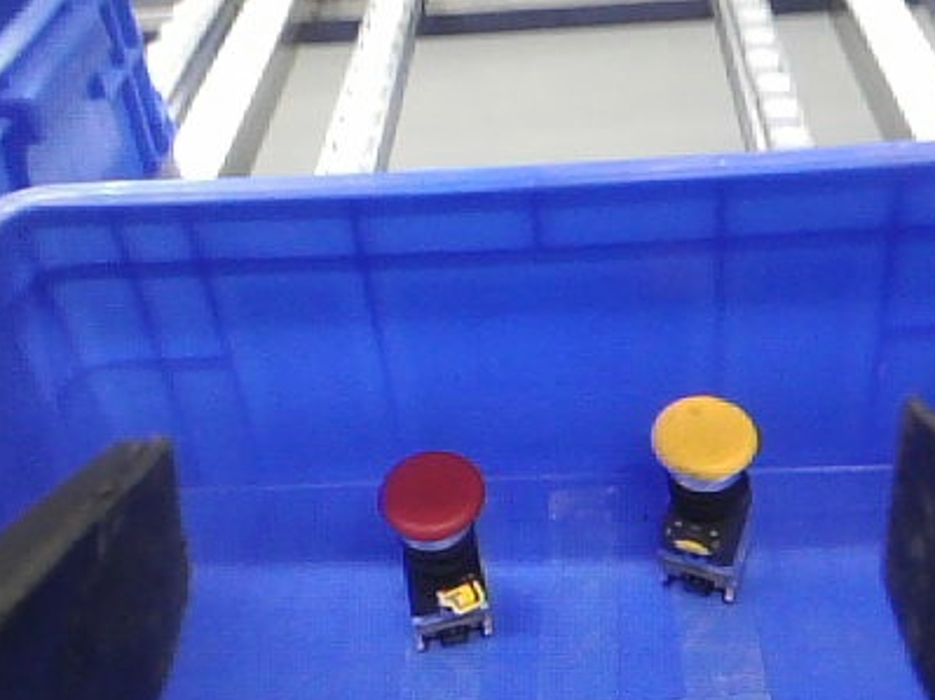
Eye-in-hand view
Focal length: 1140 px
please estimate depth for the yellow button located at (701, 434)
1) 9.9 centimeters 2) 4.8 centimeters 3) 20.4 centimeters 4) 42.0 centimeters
4
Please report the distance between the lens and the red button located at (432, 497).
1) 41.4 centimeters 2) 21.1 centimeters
1
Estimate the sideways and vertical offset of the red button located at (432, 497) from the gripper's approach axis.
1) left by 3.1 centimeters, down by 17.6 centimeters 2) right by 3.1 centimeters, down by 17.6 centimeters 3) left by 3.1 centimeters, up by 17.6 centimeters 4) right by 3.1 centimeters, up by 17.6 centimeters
1
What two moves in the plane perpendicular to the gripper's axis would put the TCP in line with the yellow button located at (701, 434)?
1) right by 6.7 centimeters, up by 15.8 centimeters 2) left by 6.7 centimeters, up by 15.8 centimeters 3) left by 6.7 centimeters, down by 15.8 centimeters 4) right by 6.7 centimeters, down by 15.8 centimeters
4
